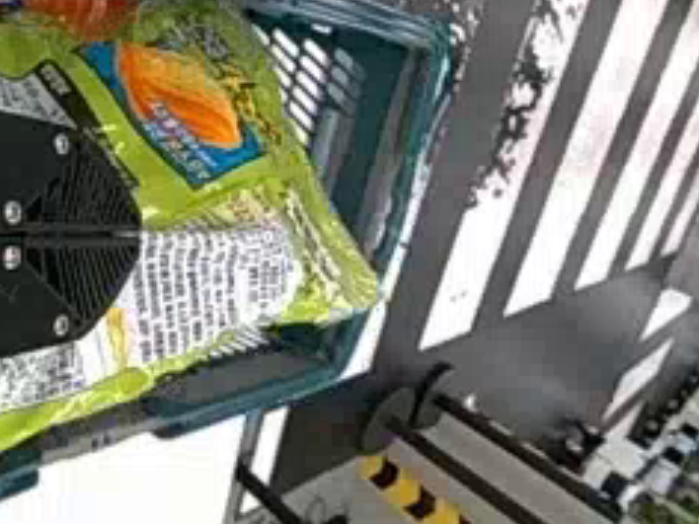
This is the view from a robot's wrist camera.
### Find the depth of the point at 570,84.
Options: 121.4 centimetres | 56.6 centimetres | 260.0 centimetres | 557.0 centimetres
260.0 centimetres

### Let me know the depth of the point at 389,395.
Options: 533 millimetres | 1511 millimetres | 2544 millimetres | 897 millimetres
2544 millimetres

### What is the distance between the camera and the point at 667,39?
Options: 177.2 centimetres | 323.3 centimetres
323.3 centimetres

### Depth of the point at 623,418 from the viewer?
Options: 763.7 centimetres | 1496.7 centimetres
763.7 centimetres

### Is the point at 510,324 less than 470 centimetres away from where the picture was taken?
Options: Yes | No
Yes

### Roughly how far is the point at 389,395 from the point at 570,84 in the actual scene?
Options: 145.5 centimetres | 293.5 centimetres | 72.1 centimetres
145.5 centimetres

